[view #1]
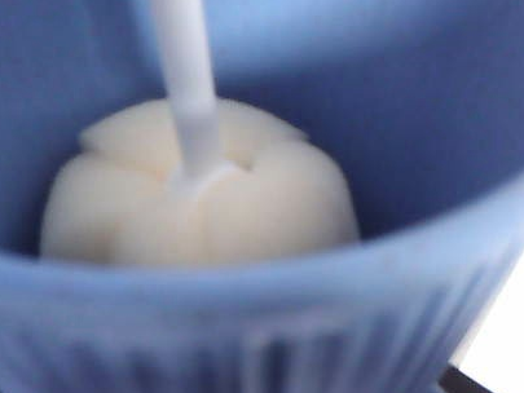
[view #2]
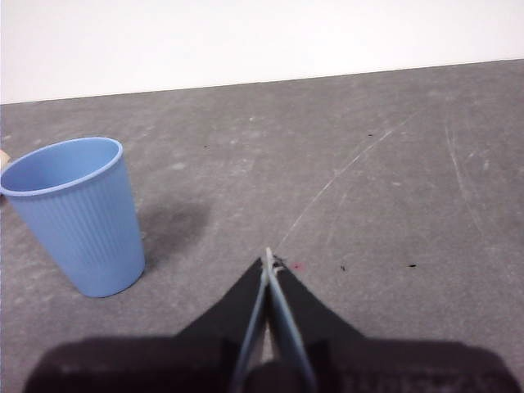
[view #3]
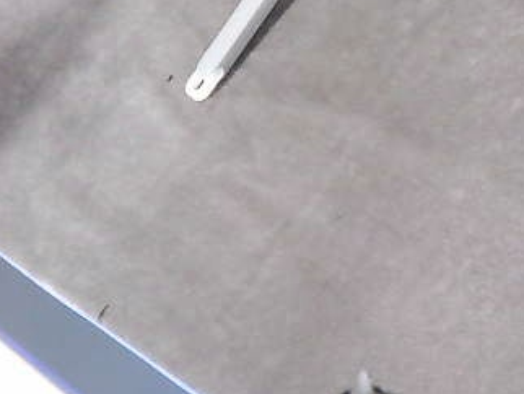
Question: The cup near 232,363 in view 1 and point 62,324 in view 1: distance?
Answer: 16 mm.

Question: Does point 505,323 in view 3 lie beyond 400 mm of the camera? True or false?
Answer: False.

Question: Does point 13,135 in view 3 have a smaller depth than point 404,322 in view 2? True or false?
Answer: False.

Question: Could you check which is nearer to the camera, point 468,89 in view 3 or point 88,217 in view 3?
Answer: Point 468,89 in view 3.

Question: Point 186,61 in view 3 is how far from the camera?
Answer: 497 mm.

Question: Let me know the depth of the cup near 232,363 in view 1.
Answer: 53 mm.

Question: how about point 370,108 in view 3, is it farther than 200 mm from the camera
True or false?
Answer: True.

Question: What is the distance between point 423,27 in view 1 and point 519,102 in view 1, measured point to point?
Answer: 23 mm.

